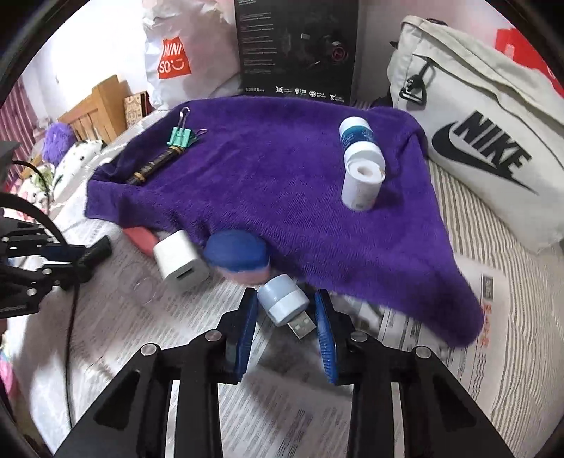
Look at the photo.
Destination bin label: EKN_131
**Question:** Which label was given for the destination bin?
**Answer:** The destination bin's label is EKN_131.

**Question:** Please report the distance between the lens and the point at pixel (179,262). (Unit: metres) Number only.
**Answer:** 0.118

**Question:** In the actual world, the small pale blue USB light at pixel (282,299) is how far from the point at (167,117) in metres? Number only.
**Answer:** 0.303

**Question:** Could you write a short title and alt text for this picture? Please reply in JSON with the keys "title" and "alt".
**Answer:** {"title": "Gripper Over a Cluttered Table", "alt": "Black gripper fingers around a small pale item on a newspaper-covered table, with a purple cloth and assorted objects behind it."}

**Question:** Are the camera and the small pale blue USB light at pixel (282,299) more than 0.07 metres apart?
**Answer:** yes

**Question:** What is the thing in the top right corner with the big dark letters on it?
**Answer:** It's an off-white fabric bag with a black zip pull and a dark printed logo.

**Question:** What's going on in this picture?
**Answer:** A black gripper reaches toward a small pale object on a table spread with newspaper, with a purple cloth, a white bag and various small items around it.

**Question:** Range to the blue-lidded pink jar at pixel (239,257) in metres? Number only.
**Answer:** 0.111

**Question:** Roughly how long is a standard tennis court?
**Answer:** A standard tennis court is about 23.8 metres (78 feet) long.

